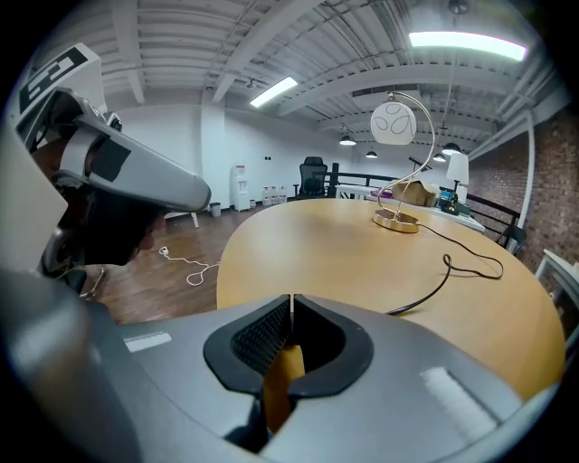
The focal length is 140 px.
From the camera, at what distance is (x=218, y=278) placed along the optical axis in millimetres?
163

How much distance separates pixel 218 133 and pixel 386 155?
5.605 metres

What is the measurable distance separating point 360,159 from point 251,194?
185.35 inches

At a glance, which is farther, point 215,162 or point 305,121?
point 305,121

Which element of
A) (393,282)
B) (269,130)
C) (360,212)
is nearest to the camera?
(393,282)

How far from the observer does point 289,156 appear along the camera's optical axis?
13.435ft

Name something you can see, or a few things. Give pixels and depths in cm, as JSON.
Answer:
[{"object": "globe", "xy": [394, 122], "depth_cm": 24.0}]

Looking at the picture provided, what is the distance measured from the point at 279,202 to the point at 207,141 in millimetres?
2550

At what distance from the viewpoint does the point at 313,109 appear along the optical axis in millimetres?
3409

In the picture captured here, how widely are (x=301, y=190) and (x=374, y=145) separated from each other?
4437mm

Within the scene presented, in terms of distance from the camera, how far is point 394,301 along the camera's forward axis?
0.418 ft

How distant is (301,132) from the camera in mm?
4056

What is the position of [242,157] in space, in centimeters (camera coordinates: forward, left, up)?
(322.8, 129.2, 184.3)

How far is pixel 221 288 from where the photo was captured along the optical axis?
148 millimetres

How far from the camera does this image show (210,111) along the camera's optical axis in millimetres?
2190

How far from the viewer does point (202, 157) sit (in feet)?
8.191

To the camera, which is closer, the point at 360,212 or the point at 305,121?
the point at 360,212

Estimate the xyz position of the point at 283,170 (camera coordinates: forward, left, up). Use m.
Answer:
(4.150, 0.247, 1.840)
